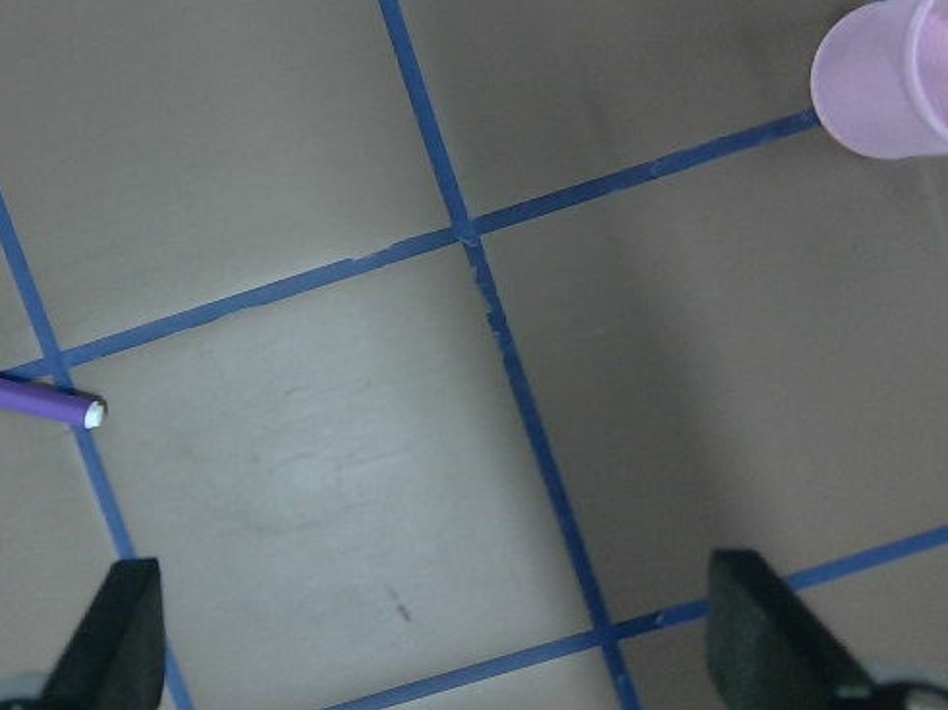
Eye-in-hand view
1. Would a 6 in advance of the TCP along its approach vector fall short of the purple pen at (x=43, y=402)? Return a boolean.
true
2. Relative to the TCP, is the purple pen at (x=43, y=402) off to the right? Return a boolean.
false
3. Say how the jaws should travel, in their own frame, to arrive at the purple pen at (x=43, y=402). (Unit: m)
0.187 m left, 0.060 m down, 0.326 m forward
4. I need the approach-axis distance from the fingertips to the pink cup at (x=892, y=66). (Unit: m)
0.246 m
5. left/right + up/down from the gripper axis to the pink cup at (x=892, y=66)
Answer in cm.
22.3 cm right, 11.4 cm up
